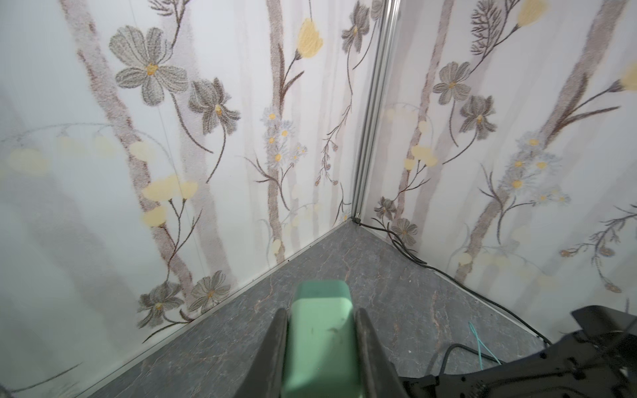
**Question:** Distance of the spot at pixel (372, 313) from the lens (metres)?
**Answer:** 0.590 meters

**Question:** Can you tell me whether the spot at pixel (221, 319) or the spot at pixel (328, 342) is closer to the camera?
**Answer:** the spot at pixel (328, 342)

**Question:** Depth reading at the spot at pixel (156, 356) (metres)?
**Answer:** 0.463 meters

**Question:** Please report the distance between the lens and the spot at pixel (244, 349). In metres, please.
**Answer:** 0.492 meters

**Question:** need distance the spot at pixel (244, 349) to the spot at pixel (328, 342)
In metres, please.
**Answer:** 0.522 meters

